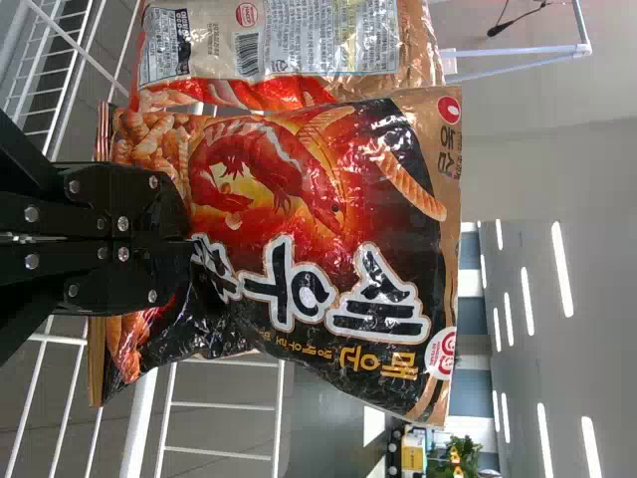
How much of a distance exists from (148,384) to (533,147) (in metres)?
1.420

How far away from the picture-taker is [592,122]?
1213 millimetres

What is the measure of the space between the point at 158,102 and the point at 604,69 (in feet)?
4.969

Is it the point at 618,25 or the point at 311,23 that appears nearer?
the point at 311,23

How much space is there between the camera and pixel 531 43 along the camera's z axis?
1.370 metres

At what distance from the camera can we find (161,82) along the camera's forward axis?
0.244 m

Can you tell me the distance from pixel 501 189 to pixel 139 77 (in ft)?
5.176

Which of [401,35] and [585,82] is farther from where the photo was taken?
[585,82]

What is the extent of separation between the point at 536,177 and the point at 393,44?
1456 mm

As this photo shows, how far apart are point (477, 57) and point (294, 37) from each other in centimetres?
142.7

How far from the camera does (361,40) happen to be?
249mm

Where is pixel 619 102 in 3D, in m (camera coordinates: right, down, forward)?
(0.930, -0.423, 1.219)

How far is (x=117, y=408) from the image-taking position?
449 mm

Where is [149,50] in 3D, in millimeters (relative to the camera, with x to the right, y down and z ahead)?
(-111, -120, 249)

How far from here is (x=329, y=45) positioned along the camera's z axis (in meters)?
0.248

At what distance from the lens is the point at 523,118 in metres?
1.290

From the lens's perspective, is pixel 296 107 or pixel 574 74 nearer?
pixel 296 107

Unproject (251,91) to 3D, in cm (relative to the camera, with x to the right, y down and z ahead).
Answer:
(-4.7, -9.5, 25.6)

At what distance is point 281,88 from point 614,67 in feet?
4.812

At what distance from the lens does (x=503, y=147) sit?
135.0 centimetres

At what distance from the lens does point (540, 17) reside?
4.592 ft
